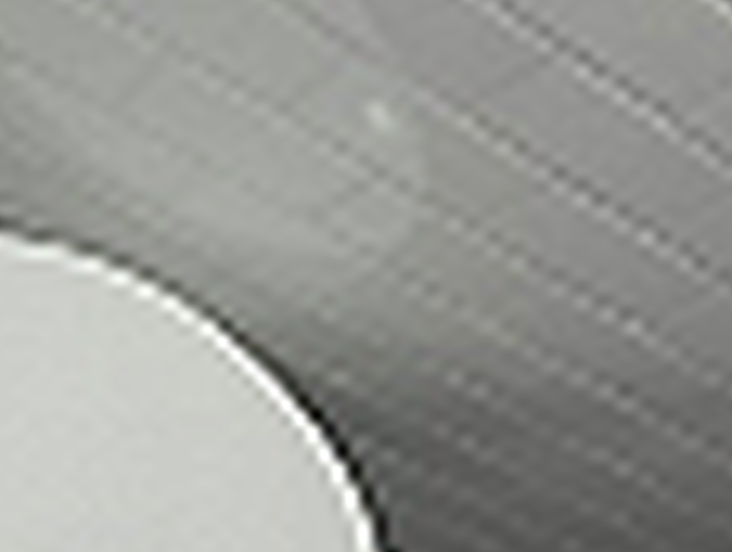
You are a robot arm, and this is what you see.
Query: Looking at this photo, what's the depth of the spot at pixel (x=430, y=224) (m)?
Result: 0.765
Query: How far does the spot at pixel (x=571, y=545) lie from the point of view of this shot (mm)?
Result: 1190
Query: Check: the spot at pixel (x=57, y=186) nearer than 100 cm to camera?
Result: yes
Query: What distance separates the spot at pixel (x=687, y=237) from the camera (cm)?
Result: 74.3
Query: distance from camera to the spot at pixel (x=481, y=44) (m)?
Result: 0.620
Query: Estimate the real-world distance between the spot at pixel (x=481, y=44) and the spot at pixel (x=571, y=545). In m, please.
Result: 0.701
